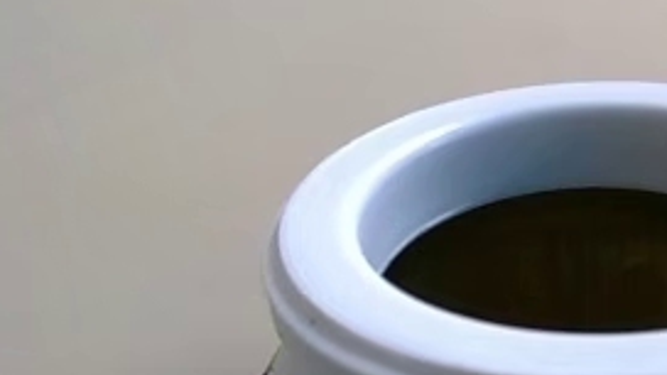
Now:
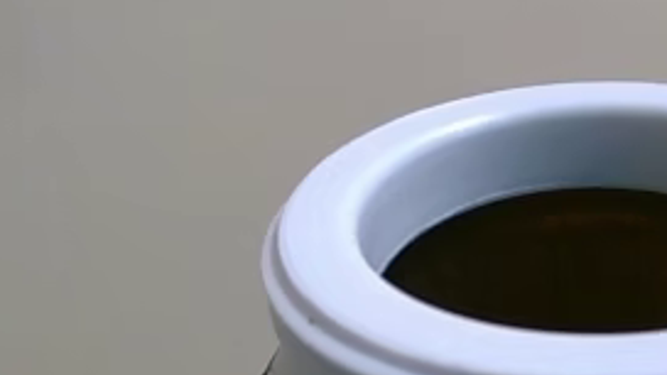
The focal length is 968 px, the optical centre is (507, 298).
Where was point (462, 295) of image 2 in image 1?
moved
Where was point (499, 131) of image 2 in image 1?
moved
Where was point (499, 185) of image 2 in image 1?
moved
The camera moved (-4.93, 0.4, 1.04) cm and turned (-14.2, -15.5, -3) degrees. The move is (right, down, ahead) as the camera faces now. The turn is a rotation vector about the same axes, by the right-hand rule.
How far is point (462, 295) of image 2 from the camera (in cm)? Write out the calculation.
Same point in image 1: it moved, so can't triangulate
Estimated depth ≈ 10.1 cm
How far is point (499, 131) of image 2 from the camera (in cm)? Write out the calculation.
Same point in image 1: it moved, so can't triangulate
Estimated depth ≈ 9.8 cm
